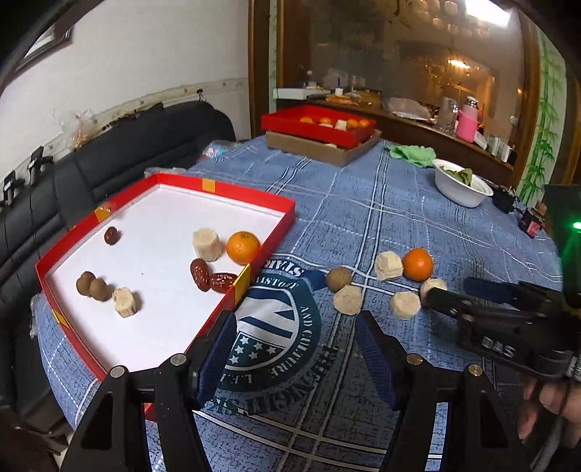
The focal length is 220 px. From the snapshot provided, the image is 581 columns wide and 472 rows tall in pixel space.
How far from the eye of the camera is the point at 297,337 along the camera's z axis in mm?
168

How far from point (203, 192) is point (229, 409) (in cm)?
28.7

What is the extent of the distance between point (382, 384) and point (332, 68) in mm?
1354

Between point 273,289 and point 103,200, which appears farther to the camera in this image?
point 103,200

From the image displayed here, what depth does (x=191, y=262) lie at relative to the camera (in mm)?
212

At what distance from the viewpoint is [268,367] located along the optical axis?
0.15m

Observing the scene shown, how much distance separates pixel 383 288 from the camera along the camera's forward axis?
20.3 centimetres

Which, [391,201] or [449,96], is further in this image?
[449,96]

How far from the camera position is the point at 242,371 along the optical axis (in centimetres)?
14.5

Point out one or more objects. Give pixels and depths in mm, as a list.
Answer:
- pale chunk [207,244]: 197 mm
- round printed emblem [275,327]: 173 mm
- red tray [250,197]: 282 mm
- brown fruit [338,279]: 189 mm
- blue plaid tablecloth [380,202]: 319 mm

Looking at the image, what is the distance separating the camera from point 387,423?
113 millimetres

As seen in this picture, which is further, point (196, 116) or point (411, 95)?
point (196, 116)

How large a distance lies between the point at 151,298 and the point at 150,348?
0.165 feet

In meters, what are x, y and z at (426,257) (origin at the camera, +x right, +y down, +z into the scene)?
(0.133, -0.001, 0.194)

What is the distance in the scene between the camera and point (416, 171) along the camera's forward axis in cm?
44.3

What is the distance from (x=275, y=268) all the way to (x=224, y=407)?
0.447ft

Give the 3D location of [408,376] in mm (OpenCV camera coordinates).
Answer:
(43, 44, 66)

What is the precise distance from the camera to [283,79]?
3.079ft
